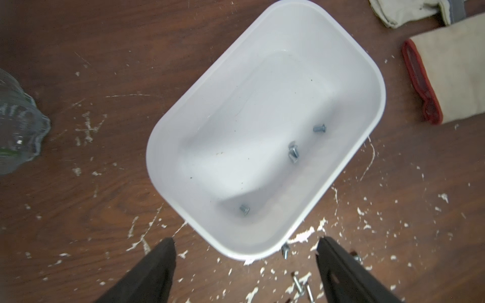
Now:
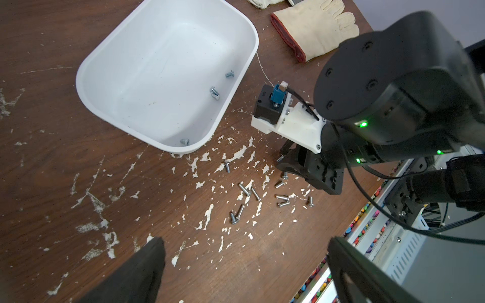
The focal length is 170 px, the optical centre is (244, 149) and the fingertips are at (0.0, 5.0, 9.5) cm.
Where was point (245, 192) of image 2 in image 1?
[297, 285]
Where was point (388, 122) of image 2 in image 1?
out of view
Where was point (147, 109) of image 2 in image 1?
[213, 159]
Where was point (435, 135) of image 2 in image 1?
out of view
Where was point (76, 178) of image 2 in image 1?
[135, 221]
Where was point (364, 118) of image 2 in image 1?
out of view
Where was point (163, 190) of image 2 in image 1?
[210, 257]
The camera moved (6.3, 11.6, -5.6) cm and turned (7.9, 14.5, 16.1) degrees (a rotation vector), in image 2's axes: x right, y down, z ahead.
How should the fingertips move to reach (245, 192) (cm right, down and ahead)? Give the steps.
In image 1: (297, 285)
Lens distortion: small
With the camera's turn undone = (297, 285) rotated by (-7.9, -14.5, -16.1) degrees = (296, 299)
Disparity in y = 299 - 192 = 107 px
Pixels from centre = 299 - 149 = 150 px
Depth = (focal length × move down - pixels from centre × move ahead) / disparity = (170 × 11.6 - 150 × (-5.6)) / 107 = (1972 - (-840)) / 107 = 2812 / 107 = 26.3 cm
Right of the camera ≈ 0.1 cm
Down from the camera ≈ 6.2 cm
From the fingertips = (right, down, depth) - fingertips = (0.1, 6.2, 26.3) - (0.0, 5.0, 9.5) = (0.1, 1.2, 16.8) cm
If I closed now, would that point be between the fingertips? no
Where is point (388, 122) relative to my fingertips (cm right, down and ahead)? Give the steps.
In image 1: out of view, so can't triangulate
Depth by eye ≈ 10.3 cm
Right of the camera = (x - centre x) × depth / focal length = (388 - 244) × 10.3 / 170 = 8.7 cm
Down from the camera = (y - centre y) × depth / focal length = (122 - 149) × 10.3 / 170 = -1.6 cm
From the fingertips = (right, down, depth) - fingertips = (8.7, -1.6, 10.3) - (0.0, 5.0, 9.5) = (8.7, -6.6, 0.8) cm
If I closed now, would that point be between the fingertips? no
